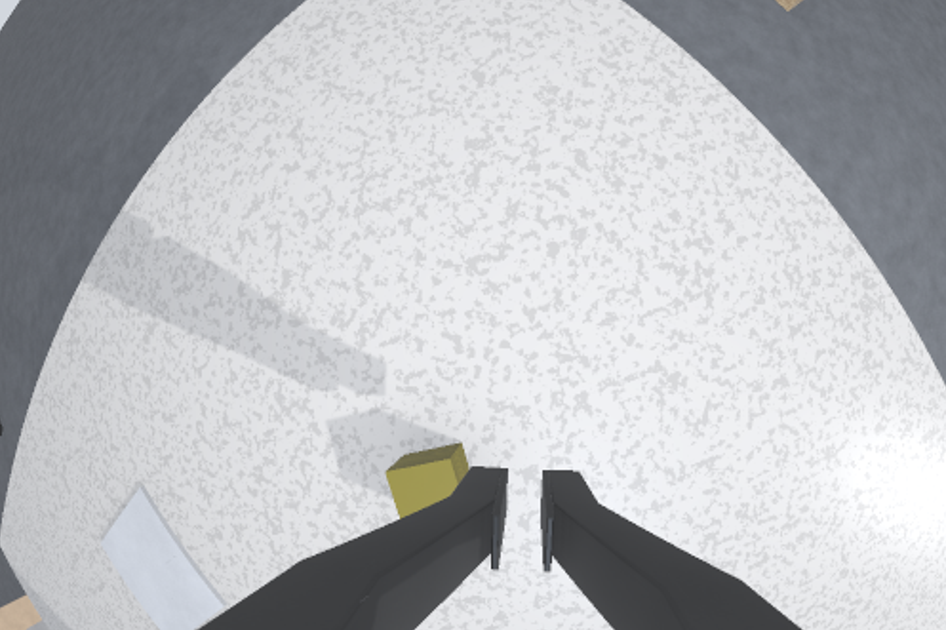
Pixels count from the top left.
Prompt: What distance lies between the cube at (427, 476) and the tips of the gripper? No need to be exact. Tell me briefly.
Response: My estimate: 2 inches.

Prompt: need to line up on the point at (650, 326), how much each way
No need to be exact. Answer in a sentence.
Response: You'd go 2 inches right and 2 inches up.

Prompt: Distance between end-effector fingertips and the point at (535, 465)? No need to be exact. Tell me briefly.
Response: Something like 2 inches.

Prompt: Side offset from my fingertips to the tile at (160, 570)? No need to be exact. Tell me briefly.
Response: 9 inches left, approximately.

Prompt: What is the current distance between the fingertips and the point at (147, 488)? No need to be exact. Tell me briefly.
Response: 10 inches, roughly.

